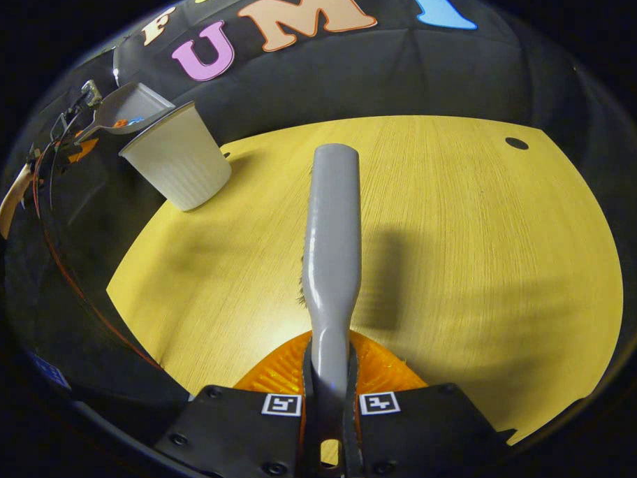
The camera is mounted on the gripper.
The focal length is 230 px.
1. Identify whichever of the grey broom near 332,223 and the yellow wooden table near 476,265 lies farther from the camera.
the yellow wooden table
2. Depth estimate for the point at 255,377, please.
0.082 metres
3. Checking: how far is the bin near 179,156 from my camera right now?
0.265 metres
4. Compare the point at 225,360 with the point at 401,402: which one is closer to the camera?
the point at 401,402
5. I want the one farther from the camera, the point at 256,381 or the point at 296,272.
the point at 296,272
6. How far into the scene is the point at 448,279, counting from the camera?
0.151 metres
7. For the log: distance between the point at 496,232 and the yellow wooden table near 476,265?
0.044 metres
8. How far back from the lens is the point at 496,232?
0.156 metres
